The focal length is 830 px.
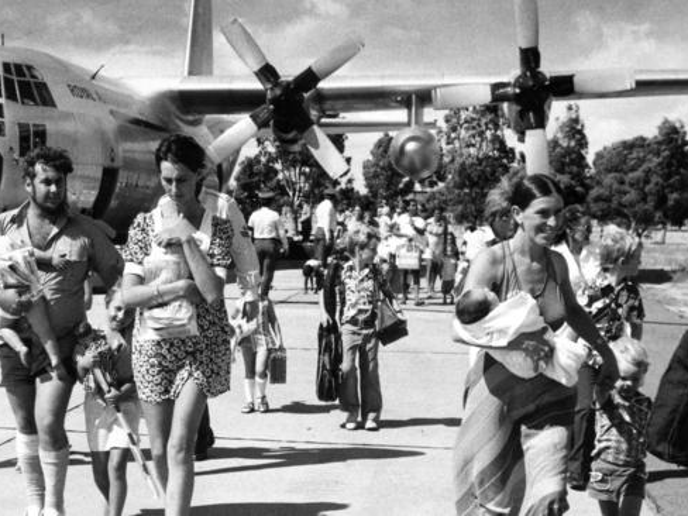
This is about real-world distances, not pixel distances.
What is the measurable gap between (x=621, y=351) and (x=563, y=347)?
1.29 meters

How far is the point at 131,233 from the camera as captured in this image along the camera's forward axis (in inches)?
157

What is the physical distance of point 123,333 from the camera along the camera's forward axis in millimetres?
4325

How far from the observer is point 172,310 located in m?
3.82

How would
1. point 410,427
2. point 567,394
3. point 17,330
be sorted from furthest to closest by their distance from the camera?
point 410,427, point 17,330, point 567,394

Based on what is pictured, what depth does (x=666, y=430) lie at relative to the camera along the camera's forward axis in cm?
353

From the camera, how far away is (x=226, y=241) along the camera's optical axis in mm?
4024

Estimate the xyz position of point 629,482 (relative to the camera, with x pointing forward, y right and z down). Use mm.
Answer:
(4072, 1387, 1093)

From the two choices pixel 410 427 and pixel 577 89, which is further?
pixel 577 89

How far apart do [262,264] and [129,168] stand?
4.12m

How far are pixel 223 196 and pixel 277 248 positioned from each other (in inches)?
292

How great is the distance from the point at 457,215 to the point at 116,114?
116ft

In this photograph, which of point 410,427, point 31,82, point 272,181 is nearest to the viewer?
point 410,427

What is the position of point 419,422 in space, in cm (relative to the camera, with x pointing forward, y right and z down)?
(679, 61, 134)

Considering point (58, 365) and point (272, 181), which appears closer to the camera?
point (58, 365)

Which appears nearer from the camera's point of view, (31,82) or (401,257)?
(31,82)

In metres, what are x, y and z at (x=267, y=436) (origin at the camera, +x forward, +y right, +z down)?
(6.27, -0.58, 1.35)

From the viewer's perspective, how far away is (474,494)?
3.34m

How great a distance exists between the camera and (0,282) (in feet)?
12.9

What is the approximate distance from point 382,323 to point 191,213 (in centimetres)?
301

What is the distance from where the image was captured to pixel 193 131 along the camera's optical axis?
1931cm

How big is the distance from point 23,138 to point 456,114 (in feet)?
121

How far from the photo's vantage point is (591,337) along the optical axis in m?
3.62
